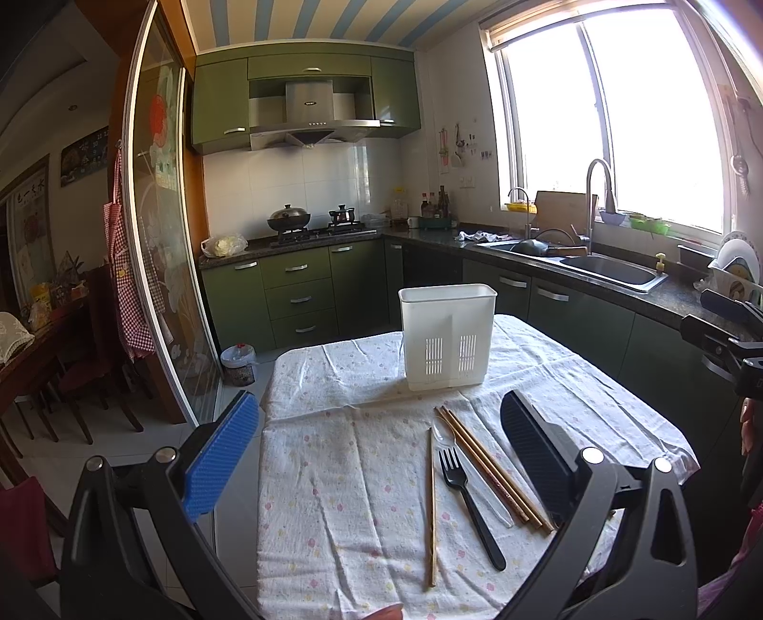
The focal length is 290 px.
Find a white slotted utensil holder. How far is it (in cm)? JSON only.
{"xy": [447, 336], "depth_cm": 42.6}
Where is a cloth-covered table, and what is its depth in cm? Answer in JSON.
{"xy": [334, 487], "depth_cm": 29.5}
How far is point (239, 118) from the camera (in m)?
1.527
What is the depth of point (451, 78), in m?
1.597
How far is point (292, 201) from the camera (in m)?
2.209
